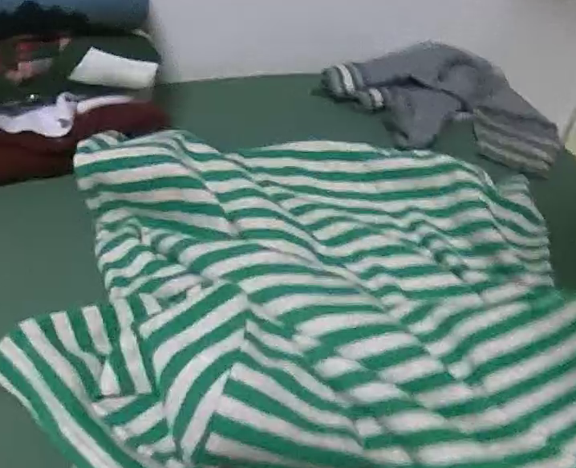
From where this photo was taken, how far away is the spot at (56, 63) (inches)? 18.7 inches
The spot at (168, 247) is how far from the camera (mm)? 419 millimeters
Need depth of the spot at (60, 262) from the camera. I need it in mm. 430 millimeters
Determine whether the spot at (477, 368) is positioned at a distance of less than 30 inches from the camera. yes
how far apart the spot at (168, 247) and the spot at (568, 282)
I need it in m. 0.336 meters
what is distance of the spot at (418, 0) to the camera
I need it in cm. 80.5 centimeters
